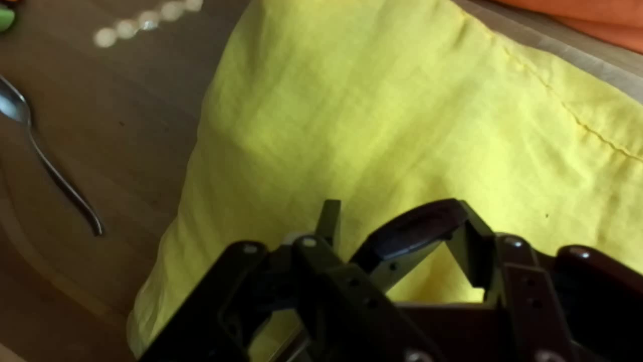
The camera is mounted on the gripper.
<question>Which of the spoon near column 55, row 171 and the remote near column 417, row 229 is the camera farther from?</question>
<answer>the spoon</answer>
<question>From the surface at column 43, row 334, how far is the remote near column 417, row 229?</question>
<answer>about 0.521 metres</answer>
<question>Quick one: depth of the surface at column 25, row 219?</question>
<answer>about 0.458 metres</answer>
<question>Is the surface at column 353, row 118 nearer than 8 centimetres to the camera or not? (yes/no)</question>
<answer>no</answer>
